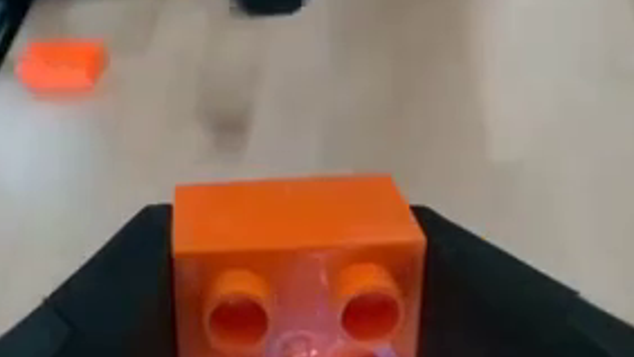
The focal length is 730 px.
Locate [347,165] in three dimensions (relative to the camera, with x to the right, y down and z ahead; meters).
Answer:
(0.016, -0.008, 0.433)

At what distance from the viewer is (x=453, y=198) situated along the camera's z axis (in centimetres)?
40.3

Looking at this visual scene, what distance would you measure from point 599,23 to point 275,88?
20.5cm

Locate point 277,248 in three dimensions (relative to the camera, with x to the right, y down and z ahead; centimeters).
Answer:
(-0.5, 0.9, 9.2)

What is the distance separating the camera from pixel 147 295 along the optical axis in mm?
76

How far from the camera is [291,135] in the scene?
460mm

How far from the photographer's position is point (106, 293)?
7.5 centimetres

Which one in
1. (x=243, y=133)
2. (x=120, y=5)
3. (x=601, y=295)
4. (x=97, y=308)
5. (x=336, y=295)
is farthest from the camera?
(x=120, y=5)

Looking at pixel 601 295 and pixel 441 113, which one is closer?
pixel 601 295

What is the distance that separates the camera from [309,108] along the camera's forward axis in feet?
1.548

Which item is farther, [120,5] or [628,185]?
[120,5]

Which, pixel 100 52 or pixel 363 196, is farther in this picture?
pixel 100 52

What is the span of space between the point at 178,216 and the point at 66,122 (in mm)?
460

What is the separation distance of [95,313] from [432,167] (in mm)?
359

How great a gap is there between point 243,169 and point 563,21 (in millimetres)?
221

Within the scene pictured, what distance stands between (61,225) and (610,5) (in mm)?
372

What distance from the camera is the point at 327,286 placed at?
9.5 centimetres

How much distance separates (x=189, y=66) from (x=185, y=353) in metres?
0.463

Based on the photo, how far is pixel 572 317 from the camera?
0.075m

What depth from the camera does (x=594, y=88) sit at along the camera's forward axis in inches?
16.98

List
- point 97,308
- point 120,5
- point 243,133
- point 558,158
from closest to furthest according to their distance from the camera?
point 97,308
point 558,158
point 243,133
point 120,5

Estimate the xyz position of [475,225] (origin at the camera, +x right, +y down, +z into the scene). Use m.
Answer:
(0.080, 0.023, 0.390)

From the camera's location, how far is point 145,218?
9.8 cm
